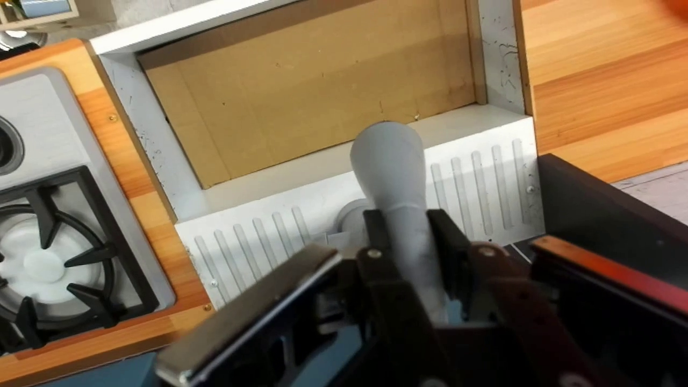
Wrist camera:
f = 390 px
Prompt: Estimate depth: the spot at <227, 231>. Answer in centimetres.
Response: 36

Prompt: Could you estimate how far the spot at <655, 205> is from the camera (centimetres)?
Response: 32

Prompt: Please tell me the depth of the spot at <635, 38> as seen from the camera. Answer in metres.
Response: 0.32

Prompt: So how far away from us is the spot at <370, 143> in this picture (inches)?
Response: 8

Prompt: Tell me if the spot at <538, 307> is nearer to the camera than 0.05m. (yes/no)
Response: No.

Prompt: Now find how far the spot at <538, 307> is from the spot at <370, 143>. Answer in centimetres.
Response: 12

